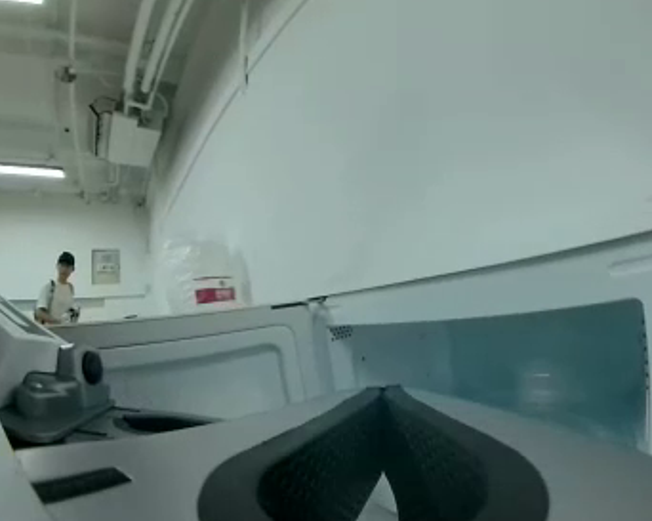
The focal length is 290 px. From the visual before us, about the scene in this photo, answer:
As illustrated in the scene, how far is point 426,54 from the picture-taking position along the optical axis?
0.51 m

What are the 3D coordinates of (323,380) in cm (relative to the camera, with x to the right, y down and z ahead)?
(-0.6, 13.7, 32.3)

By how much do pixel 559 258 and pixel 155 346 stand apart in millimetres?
321

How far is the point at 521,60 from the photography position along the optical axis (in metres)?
0.35

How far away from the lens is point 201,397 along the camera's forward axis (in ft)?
0.89

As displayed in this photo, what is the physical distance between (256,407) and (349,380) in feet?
0.36

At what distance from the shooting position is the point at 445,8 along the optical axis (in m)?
0.46

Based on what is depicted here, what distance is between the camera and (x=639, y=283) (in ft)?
0.29

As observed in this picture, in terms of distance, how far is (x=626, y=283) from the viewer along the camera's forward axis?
9.4 cm

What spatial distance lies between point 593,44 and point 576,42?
0.03 meters

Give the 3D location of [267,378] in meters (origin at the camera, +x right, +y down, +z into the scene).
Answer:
(-0.063, 0.124, 0.300)

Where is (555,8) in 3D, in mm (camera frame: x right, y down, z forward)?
(368, -436, 287)

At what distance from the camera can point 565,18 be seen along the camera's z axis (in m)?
0.28

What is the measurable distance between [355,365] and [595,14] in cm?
65.3

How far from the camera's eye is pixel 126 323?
0.797 feet

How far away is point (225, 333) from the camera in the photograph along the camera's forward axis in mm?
287

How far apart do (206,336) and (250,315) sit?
0.155ft
